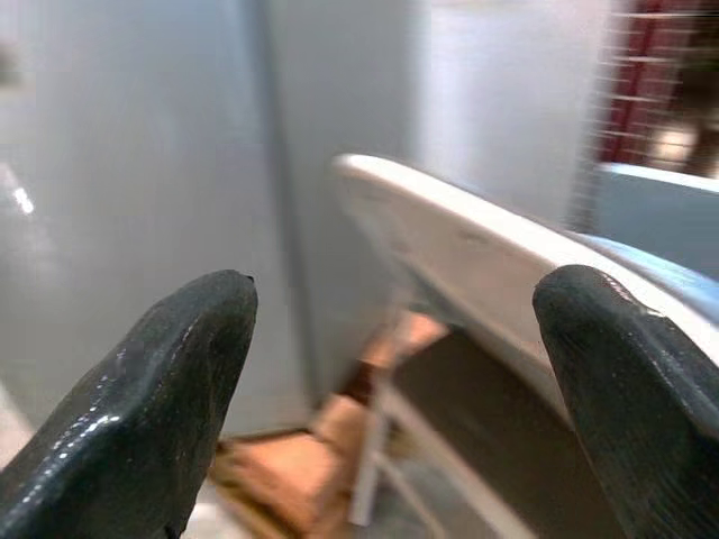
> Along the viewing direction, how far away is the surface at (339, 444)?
78.0cm
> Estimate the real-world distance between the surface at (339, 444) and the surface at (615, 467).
76.1cm
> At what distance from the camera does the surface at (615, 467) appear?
7.4cm
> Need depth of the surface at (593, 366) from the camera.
8.1cm
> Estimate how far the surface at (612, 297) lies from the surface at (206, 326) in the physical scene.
7.0cm
